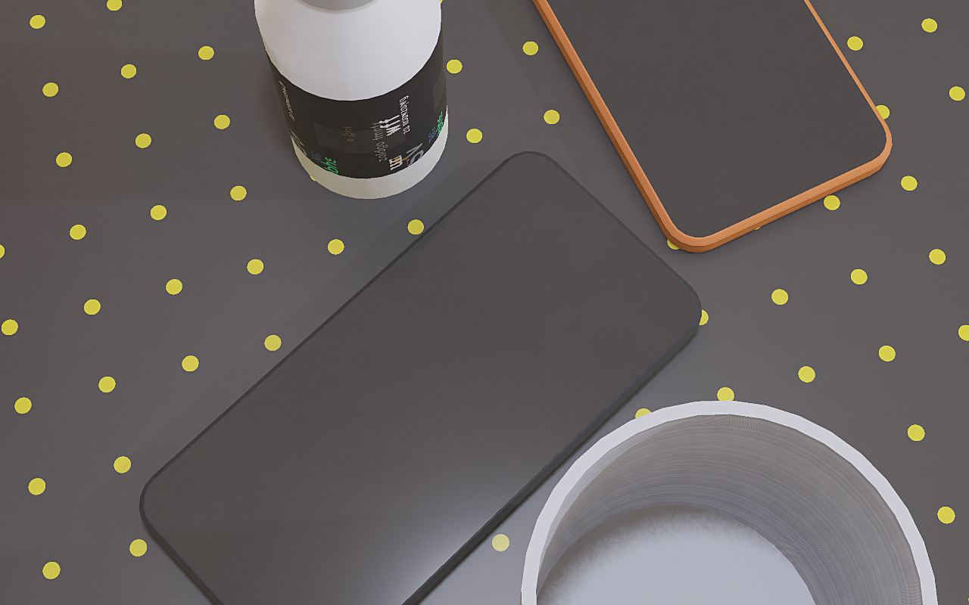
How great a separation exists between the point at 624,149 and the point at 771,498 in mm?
119

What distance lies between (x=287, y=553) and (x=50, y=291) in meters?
0.11

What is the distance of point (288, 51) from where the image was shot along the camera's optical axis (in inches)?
14.96

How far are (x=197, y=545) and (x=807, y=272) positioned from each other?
0.19 meters

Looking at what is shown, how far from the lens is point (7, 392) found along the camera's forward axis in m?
0.43

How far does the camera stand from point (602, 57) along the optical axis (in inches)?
18.00

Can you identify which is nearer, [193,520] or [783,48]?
[193,520]

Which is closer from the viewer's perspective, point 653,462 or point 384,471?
point 653,462

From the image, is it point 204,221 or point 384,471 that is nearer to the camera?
point 384,471

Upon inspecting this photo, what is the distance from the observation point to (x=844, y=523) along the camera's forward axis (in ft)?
1.16

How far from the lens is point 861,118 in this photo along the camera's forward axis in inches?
17.72

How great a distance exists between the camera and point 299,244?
44.7 cm

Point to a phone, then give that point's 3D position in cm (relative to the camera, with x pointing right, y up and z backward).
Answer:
(425, 401), at (-1.6, -2.7, -42.3)

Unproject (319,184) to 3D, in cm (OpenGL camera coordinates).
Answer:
(-4.8, 3.5, -45.3)

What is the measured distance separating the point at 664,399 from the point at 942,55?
0.14 metres

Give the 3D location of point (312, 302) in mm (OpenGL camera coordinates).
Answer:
(-49, 0, -441)

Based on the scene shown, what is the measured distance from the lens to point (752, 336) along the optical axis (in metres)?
0.44

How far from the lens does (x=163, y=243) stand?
0.45 meters
